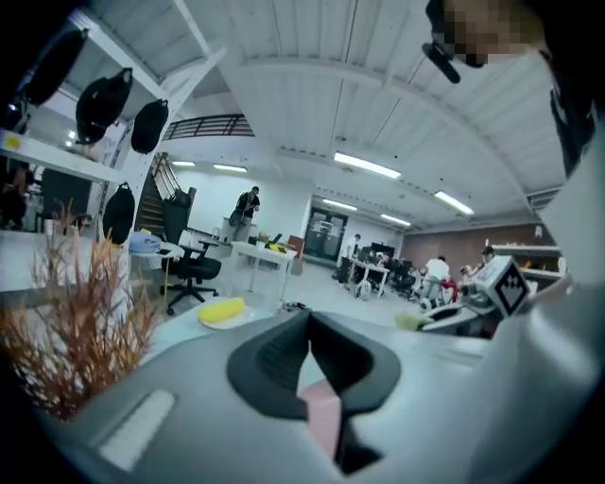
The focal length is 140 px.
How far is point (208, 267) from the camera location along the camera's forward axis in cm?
127.8

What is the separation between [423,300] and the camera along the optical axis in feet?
8.686

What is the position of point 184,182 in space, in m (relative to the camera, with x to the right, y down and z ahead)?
(-4.193, -2.013, 3.807)

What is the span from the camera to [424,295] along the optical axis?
112.09 inches

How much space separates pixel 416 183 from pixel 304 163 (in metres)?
2.804

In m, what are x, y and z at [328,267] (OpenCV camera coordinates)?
(0.750, 0.919, 4.762)

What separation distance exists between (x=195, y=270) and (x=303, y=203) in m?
3.511

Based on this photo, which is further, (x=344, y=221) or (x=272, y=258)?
(x=344, y=221)

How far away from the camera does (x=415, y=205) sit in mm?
3671

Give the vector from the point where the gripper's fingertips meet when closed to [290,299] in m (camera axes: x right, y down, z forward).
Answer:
(-0.262, 0.878, 2.059)

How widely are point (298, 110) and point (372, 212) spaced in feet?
12.761

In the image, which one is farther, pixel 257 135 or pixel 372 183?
pixel 372 183

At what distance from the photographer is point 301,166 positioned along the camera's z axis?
11.574 feet

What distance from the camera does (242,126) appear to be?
301.2 centimetres

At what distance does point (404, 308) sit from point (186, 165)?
779.7 cm

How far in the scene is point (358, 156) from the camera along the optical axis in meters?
2.639

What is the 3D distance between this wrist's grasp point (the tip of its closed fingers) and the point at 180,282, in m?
1.896

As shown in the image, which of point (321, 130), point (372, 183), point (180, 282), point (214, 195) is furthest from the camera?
point (214, 195)

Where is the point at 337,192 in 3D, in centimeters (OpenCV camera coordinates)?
(104.1, -167.4, 465.6)

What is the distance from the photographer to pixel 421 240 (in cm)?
432.6

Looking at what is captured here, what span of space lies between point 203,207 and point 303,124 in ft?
12.544

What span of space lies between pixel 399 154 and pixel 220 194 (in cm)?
476.8

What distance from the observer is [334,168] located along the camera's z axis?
3174 millimetres

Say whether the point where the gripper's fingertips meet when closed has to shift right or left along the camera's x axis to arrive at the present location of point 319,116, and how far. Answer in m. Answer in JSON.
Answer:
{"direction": "right", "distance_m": 0.196}

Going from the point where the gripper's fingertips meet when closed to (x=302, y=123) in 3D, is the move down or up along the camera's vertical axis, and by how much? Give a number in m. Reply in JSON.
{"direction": "up", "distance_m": 2.170}

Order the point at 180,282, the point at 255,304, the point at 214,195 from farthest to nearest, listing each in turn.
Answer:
1. the point at 214,195
2. the point at 255,304
3. the point at 180,282
